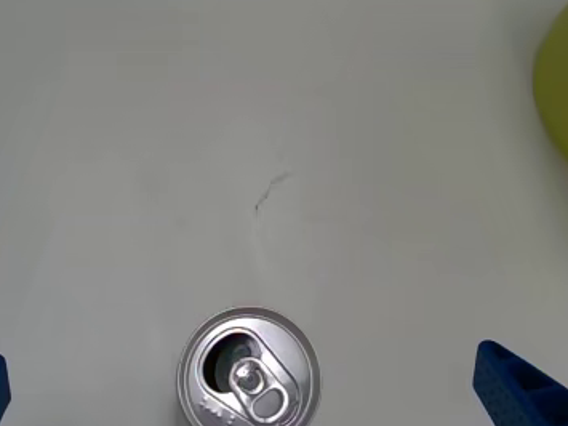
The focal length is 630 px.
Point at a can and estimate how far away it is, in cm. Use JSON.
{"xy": [244, 381], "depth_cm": 22.3}
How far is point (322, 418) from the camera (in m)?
0.315
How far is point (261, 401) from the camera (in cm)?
22.1
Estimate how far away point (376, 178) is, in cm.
36.6
